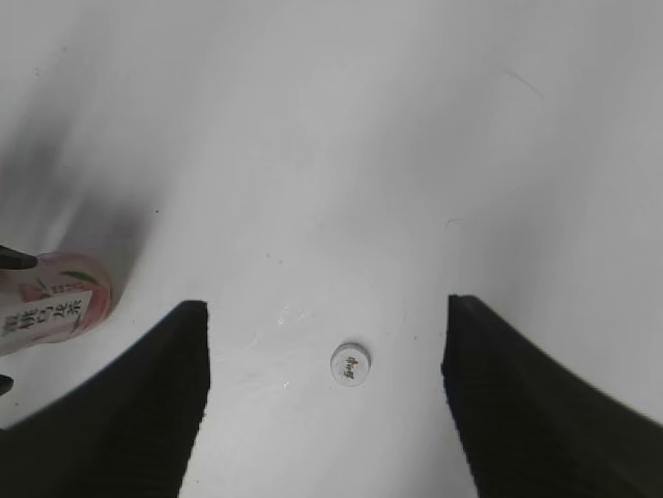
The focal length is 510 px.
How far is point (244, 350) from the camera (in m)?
0.39
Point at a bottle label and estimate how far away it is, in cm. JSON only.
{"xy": [52, 305], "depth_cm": 31.8}
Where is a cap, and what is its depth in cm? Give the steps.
Pixel: (351, 363)
Endpoints: (350, 342), (350, 386)
Size in pixels = 386 − 342 = 44 px
Actual size ≈ 3.3 cm
Distance from the camera = focal length × actual size ÷ size in pixels = 510 × 3.3 ÷ 44 = 38.2 cm
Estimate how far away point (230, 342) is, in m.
0.40
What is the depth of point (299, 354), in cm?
39.2
